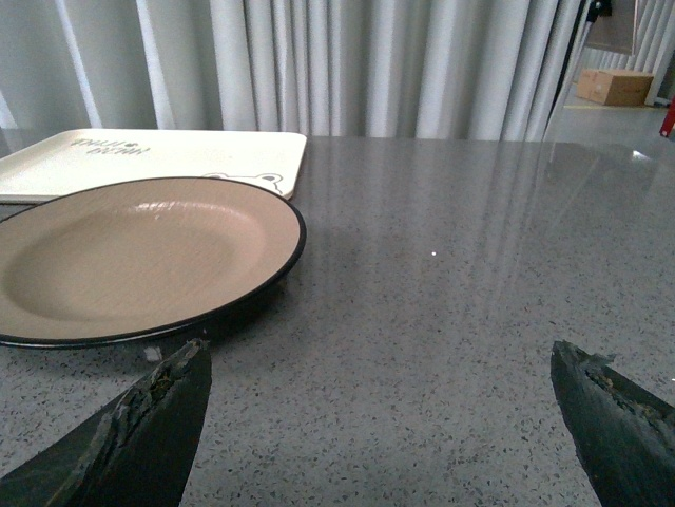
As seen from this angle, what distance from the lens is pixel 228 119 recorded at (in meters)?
0.712

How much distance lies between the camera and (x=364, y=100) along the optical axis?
72.4cm

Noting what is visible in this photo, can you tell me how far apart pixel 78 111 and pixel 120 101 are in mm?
111

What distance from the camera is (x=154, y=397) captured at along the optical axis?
0.076 m

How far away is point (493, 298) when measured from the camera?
318 millimetres

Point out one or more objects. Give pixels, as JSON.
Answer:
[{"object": "cardboard box", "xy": [617, 86]}]

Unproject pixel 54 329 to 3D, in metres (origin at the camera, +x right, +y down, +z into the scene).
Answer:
(-0.142, 0.035, 0.208)

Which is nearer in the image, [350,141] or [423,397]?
[423,397]

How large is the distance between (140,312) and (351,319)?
140mm

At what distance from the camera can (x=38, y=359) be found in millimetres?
253

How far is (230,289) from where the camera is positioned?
9.62 inches

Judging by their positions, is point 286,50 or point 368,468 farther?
point 286,50

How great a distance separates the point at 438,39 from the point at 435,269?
466mm

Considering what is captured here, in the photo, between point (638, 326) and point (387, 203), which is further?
point (387, 203)

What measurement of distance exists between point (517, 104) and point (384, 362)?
607mm

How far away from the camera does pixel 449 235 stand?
0.408 metres

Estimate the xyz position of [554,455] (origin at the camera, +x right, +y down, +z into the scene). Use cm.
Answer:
(10.6, 9.6, 20.3)

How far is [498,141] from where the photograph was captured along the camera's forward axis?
0.714 metres
